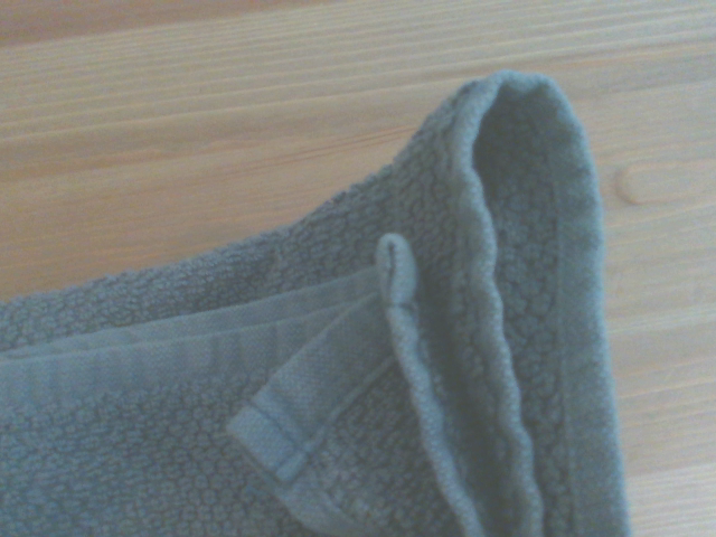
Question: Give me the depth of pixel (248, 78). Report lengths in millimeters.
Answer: 263 millimeters

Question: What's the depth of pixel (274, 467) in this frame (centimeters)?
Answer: 20.4 centimeters

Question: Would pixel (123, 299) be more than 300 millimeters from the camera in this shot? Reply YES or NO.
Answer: NO

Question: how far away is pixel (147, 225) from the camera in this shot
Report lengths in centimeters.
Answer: 24.7 centimeters

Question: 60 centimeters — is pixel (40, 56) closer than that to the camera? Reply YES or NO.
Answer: YES

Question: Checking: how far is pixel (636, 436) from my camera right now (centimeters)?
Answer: 22.7 centimeters

